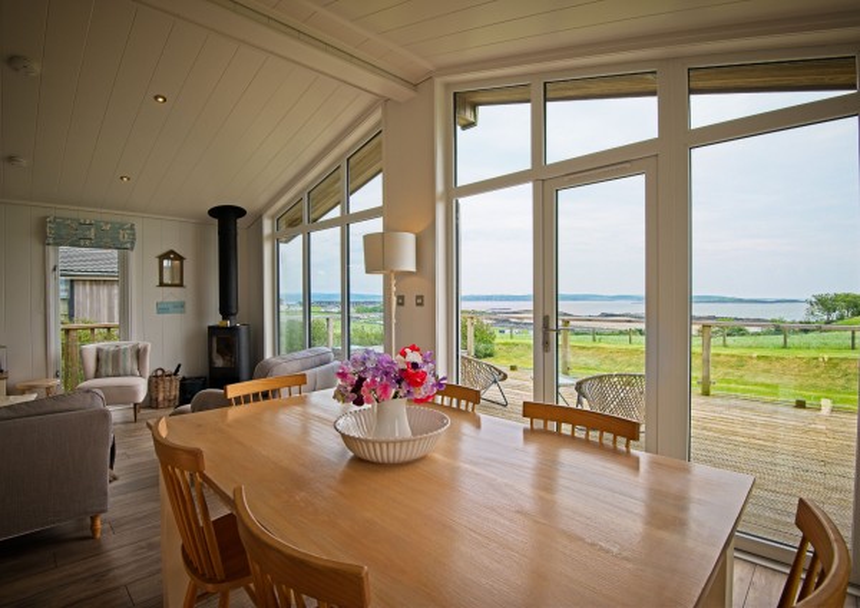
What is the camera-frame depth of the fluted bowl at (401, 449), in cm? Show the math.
Opposite edges: (333, 428), (449, 422)
Actual size parallel to the image plane ≈ 36.5 cm
Size in the image = √((449 − 333)² + (428 − 422)²) = 116 px
Focal length ≈ 440 px
Depth = focal length × actual size / size in the image = 440 × 36.5 / 116 = 138.4 cm
